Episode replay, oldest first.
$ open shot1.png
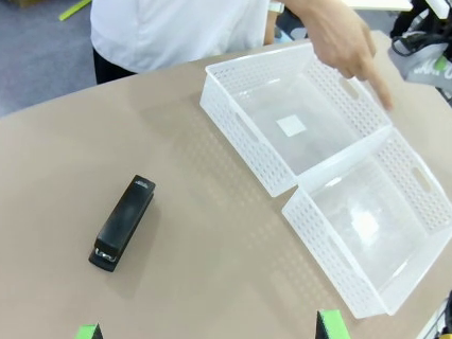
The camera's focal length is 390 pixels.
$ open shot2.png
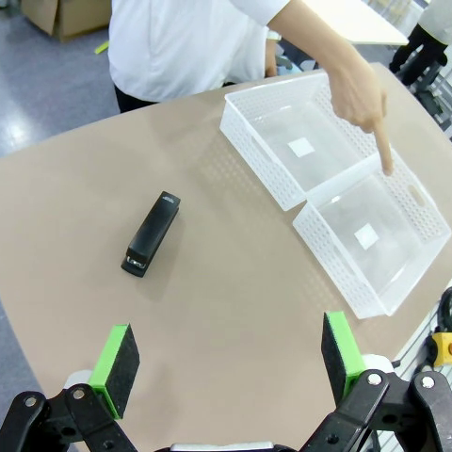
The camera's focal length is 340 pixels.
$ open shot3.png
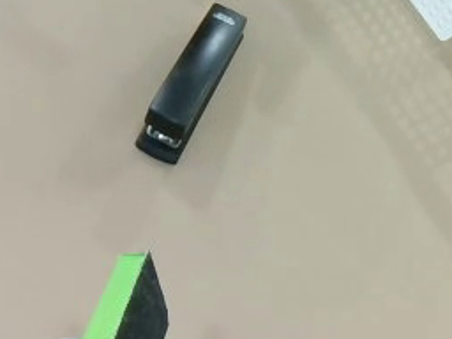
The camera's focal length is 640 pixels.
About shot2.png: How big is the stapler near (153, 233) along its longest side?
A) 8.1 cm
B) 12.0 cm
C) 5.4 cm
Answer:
B
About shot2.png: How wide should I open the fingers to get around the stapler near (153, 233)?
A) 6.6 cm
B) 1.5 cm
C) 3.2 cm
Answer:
C
